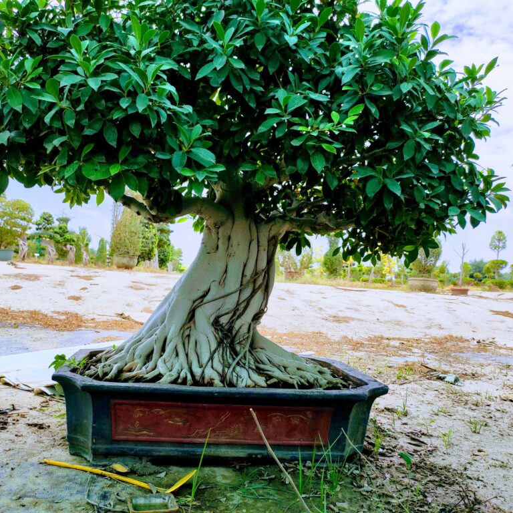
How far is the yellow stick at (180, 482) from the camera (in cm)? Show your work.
Endpoints: (166, 493), (196, 470)
True size ≈ 16.5 cm
Size in pixels = √((196 − 166)² + (493 − 470)²) = 38 px
Focal length ≈ 440 px
Distance = focal length × true size ÷ size in pixels = 440 × 16.5 ÷ 38 = 191.1 cm
